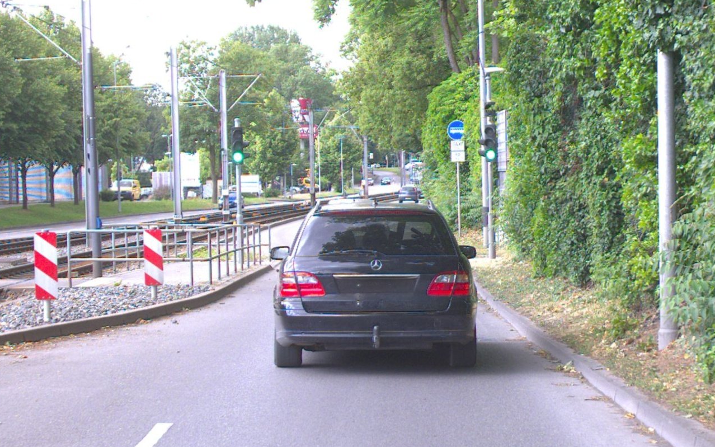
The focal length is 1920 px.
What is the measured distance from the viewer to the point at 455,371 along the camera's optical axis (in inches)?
654

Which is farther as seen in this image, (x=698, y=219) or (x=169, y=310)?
(x=169, y=310)

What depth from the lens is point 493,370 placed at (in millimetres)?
16543

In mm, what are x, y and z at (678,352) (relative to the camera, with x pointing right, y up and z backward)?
(2655, -1056, -15764)

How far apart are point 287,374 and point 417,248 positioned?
155cm

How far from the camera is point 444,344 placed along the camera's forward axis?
15.6 metres

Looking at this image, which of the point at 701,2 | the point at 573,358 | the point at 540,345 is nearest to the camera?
the point at 701,2

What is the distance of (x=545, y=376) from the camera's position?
1622 cm

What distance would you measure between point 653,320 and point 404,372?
2.50 metres

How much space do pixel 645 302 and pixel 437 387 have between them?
13.3 feet

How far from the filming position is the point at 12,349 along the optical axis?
19.0m

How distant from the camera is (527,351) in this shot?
19.0 meters

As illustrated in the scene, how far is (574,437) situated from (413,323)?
3.43 metres

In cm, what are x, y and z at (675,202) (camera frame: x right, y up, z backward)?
(269, 17, -1619)

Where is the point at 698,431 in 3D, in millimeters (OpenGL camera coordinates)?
(2055, -1244, -11494)

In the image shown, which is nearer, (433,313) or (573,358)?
(433,313)

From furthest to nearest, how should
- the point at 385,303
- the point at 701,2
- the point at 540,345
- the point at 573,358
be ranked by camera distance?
the point at 540,345 > the point at 573,358 > the point at 385,303 > the point at 701,2

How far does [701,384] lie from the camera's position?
44.2 feet

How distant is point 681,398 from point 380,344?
3.24m

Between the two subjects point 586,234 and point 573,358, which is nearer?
point 573,358

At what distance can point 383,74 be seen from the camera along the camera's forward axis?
7951 centimetres

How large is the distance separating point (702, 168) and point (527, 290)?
13.2 m

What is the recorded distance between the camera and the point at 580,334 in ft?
62.9
